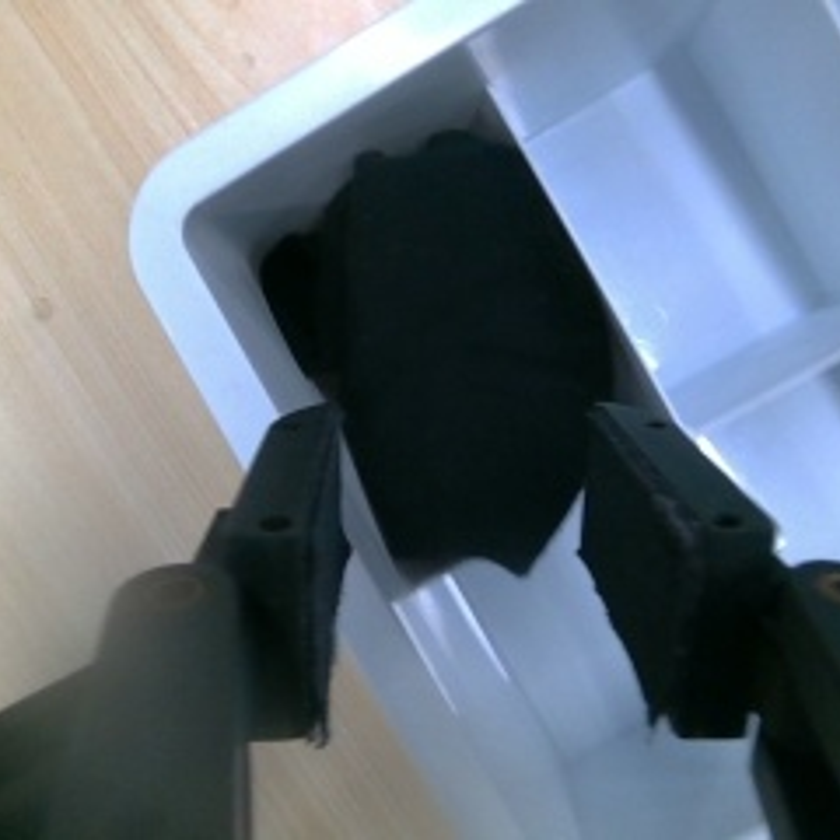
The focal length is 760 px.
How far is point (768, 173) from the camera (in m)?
0.182
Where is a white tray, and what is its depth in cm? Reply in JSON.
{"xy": [838, 173], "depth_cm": 15.6}
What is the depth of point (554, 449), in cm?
13.5
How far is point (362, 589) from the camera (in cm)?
12.0
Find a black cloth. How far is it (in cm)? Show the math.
Location: (432, 299)
Edge pixels: (362, 157), (550, 533)
Size in the image = √((550 - 362)² + (533 - 157)²) = 420 px
Real size ≈ 7.5 cm
Distance = focal length × real size / size in the image = 760 × 7.5 / 420 = 13.6 cm
